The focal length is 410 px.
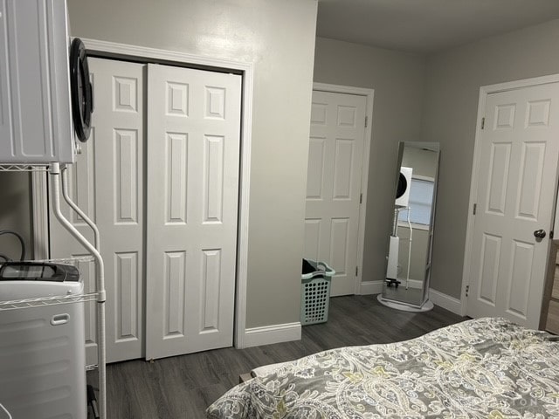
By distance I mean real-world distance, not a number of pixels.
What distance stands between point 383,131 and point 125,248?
282cm

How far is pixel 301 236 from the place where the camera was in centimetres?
313

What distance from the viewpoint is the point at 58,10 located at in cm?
127

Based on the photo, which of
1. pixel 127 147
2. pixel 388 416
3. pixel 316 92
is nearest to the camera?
pixel 388 416

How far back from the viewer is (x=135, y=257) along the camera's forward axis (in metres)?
2.67

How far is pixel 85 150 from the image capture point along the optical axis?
2.44 meters

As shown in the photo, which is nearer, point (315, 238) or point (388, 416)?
point (388, 416)

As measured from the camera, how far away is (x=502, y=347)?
5.58 feet

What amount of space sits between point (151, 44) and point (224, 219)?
1.20 metres

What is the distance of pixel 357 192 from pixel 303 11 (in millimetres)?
1914

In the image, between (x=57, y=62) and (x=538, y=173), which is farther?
(x=538, y=173)

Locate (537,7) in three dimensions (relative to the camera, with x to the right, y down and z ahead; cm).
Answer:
(181, -142, 288)

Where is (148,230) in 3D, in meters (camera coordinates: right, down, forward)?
(-0.85, 0.14, 2.64)

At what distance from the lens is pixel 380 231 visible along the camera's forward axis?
4355mm

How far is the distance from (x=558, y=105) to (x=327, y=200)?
2029 millimetres

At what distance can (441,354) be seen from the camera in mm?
1632

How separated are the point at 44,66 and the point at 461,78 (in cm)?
368

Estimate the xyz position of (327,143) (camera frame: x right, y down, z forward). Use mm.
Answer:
(476, -648, 4031)

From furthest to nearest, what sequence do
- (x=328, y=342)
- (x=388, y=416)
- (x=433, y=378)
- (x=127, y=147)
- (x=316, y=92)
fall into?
(x=316, y=92) > (x=328, y=342) > (x=127, y=147) > (x=433, y=378) > (x=388, y=416)

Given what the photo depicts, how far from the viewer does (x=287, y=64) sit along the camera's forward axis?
289 cm

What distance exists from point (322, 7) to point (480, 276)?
268 cm

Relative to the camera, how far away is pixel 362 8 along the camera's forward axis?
10.0 ft
